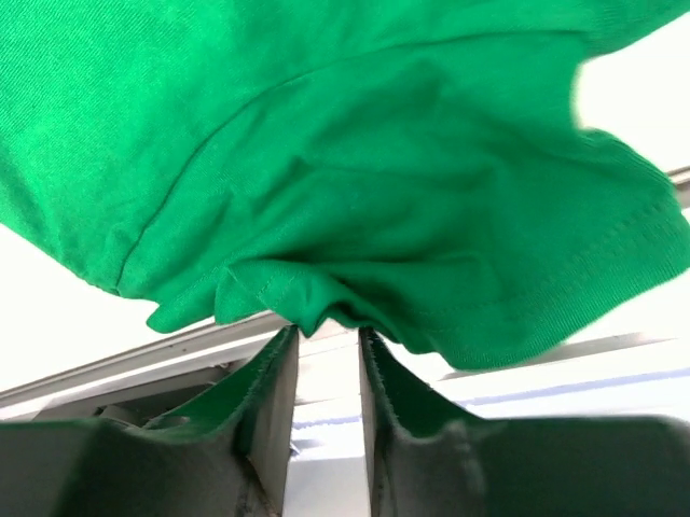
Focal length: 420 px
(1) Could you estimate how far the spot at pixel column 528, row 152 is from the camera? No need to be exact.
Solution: Estimated at 5 inches.
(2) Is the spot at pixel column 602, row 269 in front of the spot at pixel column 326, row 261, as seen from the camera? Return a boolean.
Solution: True
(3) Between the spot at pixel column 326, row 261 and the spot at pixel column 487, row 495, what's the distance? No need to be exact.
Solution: I'd say 5 inches.
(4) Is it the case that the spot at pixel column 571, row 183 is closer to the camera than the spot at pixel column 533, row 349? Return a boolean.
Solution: True
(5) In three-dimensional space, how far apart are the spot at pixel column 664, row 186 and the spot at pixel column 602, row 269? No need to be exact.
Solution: Best guess: 1 inch.
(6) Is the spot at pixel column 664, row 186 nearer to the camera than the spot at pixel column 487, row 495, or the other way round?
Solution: It's the spot at pixel column 487, row 495.
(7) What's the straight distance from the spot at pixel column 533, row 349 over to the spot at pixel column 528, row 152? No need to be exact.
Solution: About 3 inches.
